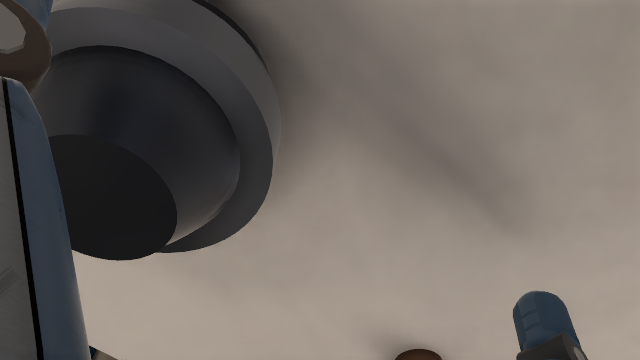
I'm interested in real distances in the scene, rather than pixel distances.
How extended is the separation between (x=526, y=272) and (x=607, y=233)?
0.148 feet

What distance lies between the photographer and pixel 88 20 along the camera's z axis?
0.16 m

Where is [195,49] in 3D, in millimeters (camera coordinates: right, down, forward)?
(-40, -42, 160)

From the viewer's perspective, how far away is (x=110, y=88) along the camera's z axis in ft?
0.50

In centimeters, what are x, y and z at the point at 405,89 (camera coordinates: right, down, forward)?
(3.6, -3.9, 21.2)

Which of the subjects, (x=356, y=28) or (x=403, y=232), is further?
(x=403, y=232)

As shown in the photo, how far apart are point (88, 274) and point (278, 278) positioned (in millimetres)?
113

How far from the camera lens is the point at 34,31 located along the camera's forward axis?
0.08 meters

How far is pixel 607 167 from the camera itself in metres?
0.23

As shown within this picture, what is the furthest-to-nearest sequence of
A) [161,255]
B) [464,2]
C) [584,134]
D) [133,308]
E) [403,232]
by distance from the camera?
[133,308] > [161,255] > [403,232] > [584,134] > [464,2]

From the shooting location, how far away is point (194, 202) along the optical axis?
0.17 metres

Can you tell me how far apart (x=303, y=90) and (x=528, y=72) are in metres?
0.09

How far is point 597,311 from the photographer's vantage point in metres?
0.29

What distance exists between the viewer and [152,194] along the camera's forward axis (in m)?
0.16

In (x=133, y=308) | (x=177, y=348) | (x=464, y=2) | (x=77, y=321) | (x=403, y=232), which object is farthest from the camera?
(x=177, y=348)

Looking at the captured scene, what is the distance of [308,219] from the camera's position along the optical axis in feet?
0.85

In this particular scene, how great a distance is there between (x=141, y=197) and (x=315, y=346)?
0.20 metres

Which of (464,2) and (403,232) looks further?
(403,232)

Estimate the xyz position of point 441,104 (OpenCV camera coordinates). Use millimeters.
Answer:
(53, -33, 215)

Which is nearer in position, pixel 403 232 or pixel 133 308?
pixel 403 232

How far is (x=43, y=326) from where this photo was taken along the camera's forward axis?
2.22 inches

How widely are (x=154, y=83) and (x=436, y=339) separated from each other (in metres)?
0.24

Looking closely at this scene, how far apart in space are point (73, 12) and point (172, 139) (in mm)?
50
